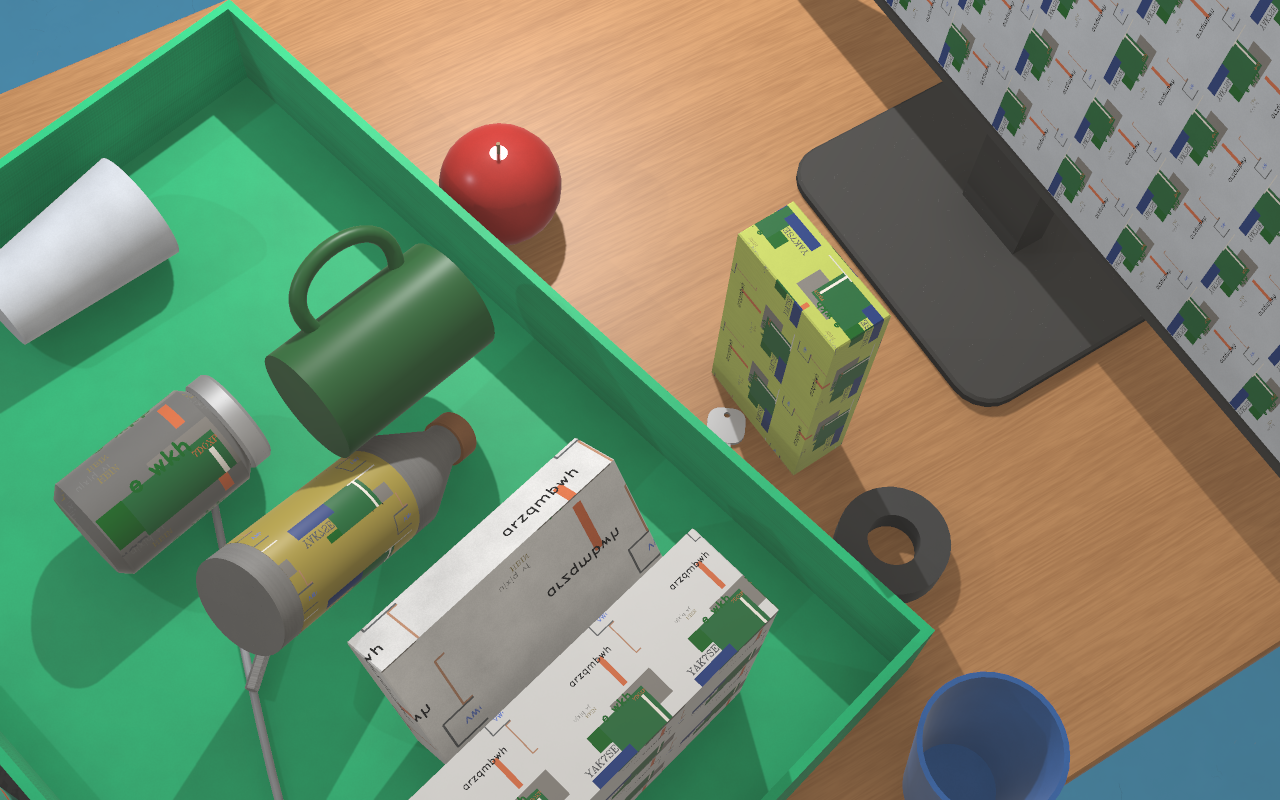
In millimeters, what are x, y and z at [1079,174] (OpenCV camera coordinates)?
(256, -131, 941)

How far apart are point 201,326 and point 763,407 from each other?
360mm

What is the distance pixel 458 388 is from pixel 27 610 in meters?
0.285

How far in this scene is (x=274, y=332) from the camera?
3.373ft

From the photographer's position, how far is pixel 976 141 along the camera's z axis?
3.636 feet

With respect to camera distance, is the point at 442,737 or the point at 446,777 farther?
the point at 442,737

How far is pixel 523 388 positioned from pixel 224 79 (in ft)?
1.000

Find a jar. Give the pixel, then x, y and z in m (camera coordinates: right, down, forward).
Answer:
(162,474), at (-0.268, 0.042, 0.909)

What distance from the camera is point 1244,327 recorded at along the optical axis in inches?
34.48

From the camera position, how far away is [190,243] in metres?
1.053

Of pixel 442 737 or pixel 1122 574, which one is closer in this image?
pixel 442 737

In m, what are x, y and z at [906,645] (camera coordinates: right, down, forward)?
(0.145, 0.134, 0.882)

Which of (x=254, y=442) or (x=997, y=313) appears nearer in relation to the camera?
(x=254, y=442)

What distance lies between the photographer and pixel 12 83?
7.184ft

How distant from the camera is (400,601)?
2.858ft

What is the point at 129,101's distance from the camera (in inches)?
40.79

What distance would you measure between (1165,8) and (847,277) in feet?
0.684

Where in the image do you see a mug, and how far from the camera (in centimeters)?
[376,340], 89.3 centimeters

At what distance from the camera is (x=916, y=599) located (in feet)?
3.193
